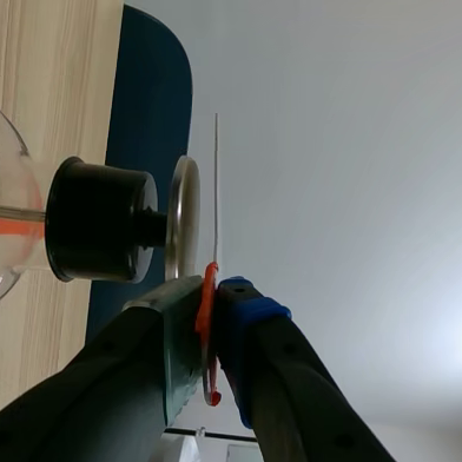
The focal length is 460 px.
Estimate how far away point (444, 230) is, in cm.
126.5
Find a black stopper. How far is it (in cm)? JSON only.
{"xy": [105, 224], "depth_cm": 13.1}
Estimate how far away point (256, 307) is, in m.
0.103
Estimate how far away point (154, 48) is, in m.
0.539
